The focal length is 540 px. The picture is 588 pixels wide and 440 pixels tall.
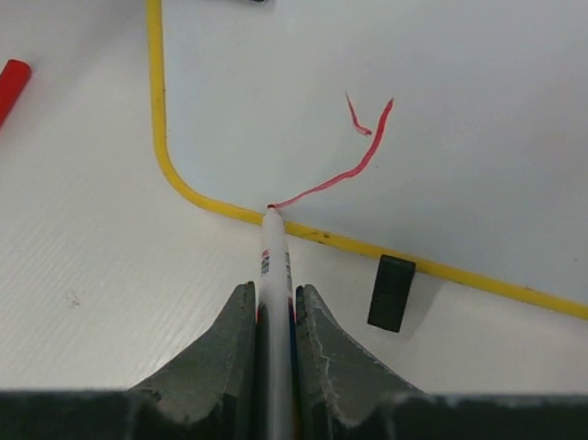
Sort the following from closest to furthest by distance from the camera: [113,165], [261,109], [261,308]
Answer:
1. [261,308]
2. [261,109]
3. [113,165]

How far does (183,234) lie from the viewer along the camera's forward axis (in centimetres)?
24.7

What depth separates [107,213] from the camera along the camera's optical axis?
25.4cm

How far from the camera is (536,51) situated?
6.40 inches

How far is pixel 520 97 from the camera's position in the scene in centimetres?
17.1

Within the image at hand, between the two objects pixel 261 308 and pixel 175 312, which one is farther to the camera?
pixel 175 312

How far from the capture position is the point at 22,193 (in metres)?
0.262

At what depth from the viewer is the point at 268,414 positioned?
0.093 m

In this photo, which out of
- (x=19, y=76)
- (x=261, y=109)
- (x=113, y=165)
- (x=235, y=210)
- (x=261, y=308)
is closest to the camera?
(x=261, y=308)

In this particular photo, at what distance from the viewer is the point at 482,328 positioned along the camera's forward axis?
0.718ft

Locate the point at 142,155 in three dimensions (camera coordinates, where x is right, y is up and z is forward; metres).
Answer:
(-0.075, 0.032, 0.263)

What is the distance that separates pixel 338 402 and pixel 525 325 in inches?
6.77

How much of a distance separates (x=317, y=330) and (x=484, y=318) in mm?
137

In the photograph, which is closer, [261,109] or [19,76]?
[261,109]

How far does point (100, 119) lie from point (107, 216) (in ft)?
0.180

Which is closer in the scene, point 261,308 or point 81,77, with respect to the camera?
point 261,308

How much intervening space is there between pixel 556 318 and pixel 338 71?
0.434ft

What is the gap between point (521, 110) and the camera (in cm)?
17.3

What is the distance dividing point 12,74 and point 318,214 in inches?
7.38

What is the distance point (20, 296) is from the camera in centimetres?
24.2

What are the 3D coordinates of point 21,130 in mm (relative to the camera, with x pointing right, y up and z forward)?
(-142, 47, 276)

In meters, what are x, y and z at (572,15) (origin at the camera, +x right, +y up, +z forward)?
(0.079, 0.058, 0.155)

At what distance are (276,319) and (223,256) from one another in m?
0.117
